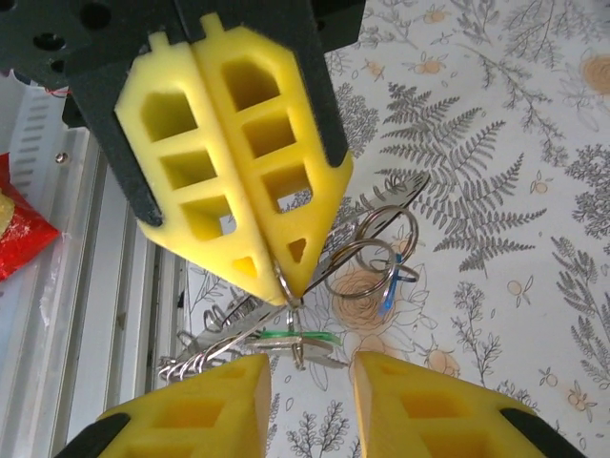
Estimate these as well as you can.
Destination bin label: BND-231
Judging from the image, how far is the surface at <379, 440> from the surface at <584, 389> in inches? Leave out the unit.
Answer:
7.7
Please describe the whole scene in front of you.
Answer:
Yellow gripper fingers with rectangular cutouts come in from the top and bottom of the view, and the upper pair is at a cluster of metal rings and wire pieces. Beneath them is a white surface printed with ferns, twigs and orange flowers. On the left are pale metal rails and a shiny red packet.
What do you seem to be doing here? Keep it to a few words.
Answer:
Handling metal rings
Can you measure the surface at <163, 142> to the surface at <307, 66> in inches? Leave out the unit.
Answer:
1.3
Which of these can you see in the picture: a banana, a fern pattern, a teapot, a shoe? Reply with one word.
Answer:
Fern
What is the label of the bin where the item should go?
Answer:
BND-231
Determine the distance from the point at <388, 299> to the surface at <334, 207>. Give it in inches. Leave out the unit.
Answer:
6.0
